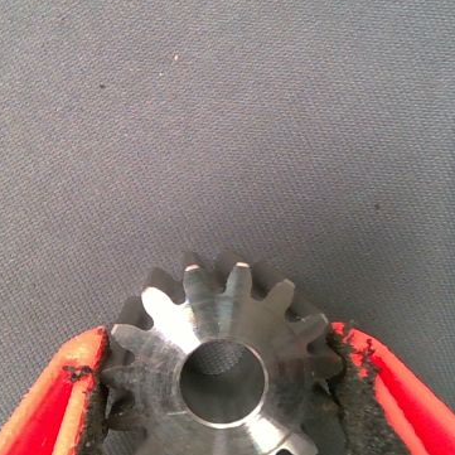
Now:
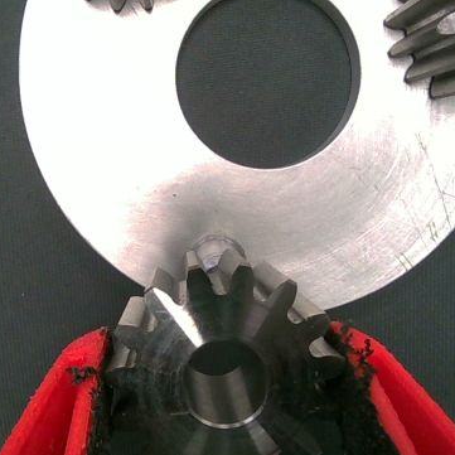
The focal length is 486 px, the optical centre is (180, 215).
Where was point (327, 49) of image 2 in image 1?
out of view
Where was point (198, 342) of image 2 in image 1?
moved
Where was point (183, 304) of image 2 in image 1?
moved
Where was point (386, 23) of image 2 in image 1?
out of view
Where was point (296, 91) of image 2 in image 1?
out of view
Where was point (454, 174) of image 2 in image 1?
out of view
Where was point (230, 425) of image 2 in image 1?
moved
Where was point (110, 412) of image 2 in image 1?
on the gripper
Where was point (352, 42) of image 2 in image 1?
out of view
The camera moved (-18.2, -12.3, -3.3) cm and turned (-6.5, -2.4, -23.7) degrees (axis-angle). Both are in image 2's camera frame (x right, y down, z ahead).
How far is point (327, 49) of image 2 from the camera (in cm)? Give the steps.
Same point in image 1: out of view, so can't triangulate
Depth: about 14.2 cm
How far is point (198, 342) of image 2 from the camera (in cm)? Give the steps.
Same point in image 1: it moved, so can't triangulate
Depth: about 8.1 cm
